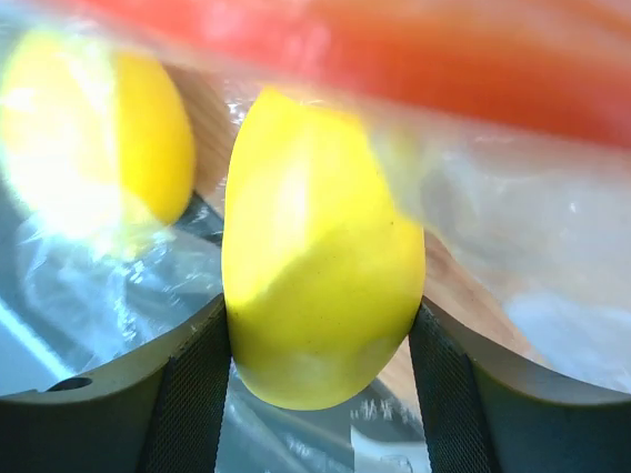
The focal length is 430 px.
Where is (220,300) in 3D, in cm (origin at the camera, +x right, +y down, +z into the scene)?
(-3.0, 2.0, 13.8)

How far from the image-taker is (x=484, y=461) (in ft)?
0.252

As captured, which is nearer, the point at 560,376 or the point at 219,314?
the point at 560,376

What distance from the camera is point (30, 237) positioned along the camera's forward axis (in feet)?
0.756

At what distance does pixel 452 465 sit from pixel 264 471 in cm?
15.8

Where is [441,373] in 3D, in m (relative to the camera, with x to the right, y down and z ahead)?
(0.032, 0.034, 0.106)

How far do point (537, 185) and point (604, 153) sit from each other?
0.086 feet

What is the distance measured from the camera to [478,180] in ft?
0.546

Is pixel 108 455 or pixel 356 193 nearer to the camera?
pixel 108 455

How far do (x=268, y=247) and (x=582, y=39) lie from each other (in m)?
0.138

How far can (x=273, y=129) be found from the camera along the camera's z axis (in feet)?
0.359

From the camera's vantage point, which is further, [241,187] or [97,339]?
[97,339]

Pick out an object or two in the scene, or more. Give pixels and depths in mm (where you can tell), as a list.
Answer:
- orange-red zip strip (442, 59)
- yellow lemon (320, 275): 108 mm

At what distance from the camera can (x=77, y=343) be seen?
24.0 centimetres

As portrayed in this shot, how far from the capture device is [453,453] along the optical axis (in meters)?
0.096

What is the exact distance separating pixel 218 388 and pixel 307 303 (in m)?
0.037

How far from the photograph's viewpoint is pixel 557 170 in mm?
161

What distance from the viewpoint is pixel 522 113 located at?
0.524 feet
